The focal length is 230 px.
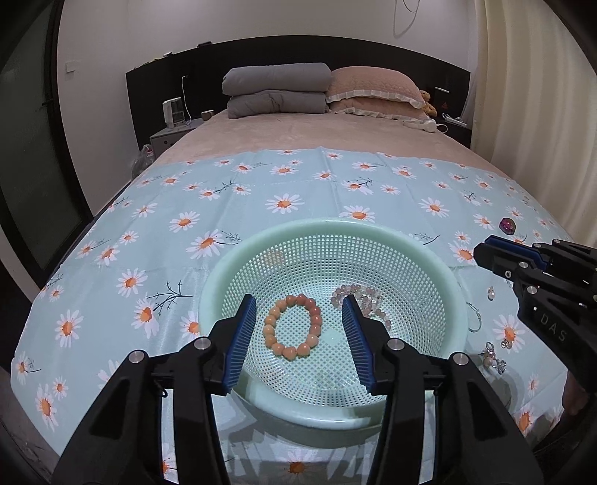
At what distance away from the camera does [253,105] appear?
1.136 m

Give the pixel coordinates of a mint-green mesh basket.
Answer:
(239,257)

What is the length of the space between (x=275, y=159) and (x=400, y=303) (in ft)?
1.558

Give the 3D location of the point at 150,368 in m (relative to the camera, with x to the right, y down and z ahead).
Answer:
(-0.054, 0.046, 0.062)

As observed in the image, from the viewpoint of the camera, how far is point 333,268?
266 millimetres

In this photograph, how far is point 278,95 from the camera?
111.1 centimetres

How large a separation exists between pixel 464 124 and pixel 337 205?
1.817 m

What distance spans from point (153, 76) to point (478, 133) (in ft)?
8.522

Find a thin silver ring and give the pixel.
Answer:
(474, 321)

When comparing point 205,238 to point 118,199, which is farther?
point 118,199

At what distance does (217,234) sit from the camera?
12.97 inches

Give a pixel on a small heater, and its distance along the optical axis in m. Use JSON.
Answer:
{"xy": [174, 112], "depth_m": 1.259}

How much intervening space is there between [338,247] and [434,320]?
0.132 m

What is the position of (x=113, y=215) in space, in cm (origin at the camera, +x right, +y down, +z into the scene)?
(-42.6, -6.4, 40.0)

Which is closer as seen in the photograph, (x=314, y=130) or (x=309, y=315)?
(x=309, y=315)

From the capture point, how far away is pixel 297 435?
0.456ft

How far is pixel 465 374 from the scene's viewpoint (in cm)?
5.3

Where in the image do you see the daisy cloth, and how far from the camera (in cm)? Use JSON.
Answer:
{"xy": [299, 194], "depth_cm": 41.7}

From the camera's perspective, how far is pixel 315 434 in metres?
0.140

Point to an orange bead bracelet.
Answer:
(293, 325)

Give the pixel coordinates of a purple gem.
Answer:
(508, 226)

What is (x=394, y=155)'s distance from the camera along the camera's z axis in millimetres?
621
